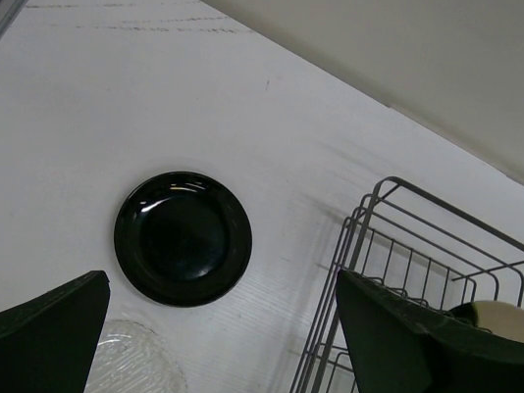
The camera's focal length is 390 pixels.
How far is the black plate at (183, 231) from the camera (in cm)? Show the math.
Actual size ≈ 15.0 cm
Edges: (114, 239), (251, 239)
Size in the image = 251 - 114 = 137 px
Distance = focal length * actual size / size in the image = 390 * 15.0 / 137 = 42.7 cm
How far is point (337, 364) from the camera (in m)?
0.441
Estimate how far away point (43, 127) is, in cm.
41.3
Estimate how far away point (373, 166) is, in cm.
52.5
